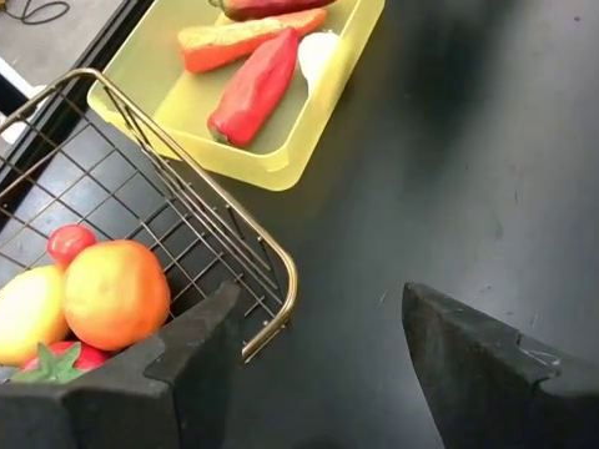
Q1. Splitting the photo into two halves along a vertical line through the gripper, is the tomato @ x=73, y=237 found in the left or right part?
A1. Left

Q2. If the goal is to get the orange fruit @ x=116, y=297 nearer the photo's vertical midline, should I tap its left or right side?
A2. Left

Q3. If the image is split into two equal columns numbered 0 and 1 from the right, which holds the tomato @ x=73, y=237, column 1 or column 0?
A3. Column 1

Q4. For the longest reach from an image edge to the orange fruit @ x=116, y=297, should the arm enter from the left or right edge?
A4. Right

